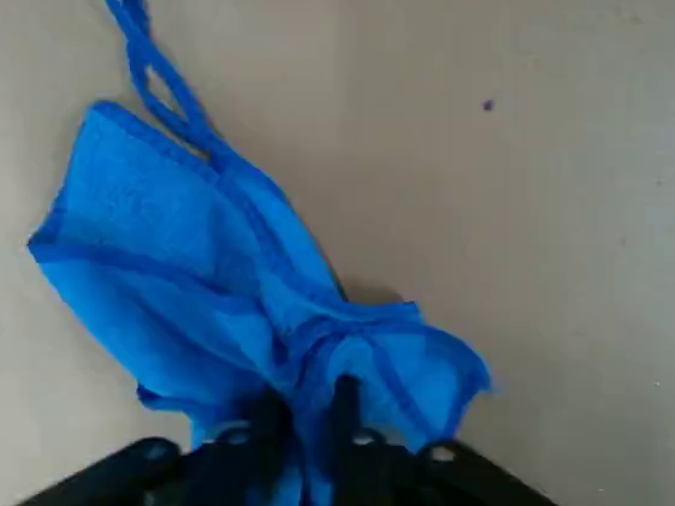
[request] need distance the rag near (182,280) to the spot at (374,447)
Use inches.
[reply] 2.7 in.
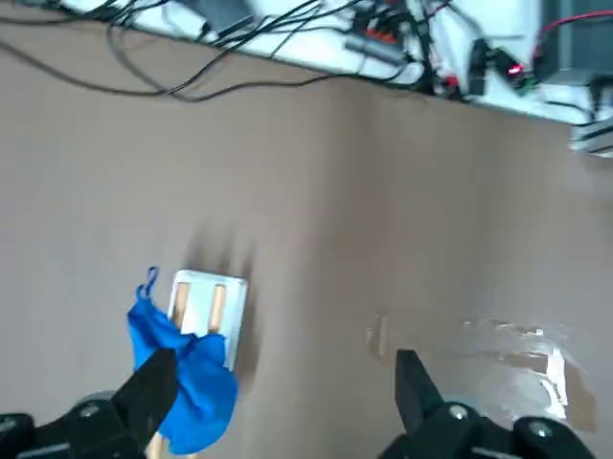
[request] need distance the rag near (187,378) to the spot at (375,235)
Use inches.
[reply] 13.5 in.
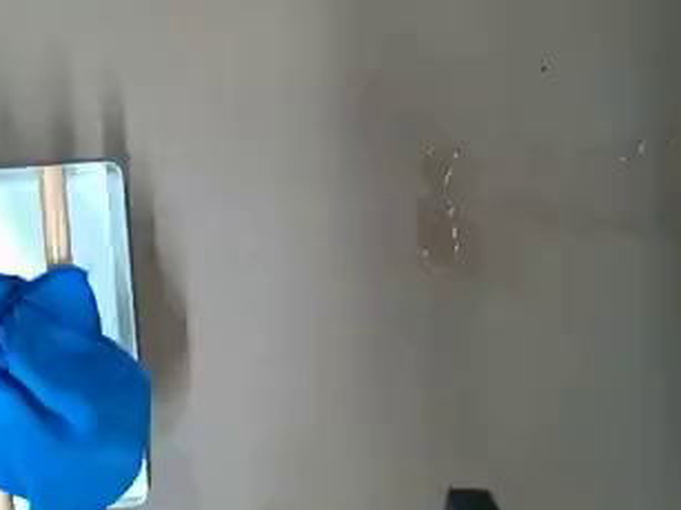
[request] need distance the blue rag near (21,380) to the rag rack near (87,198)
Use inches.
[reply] 6.8 in.
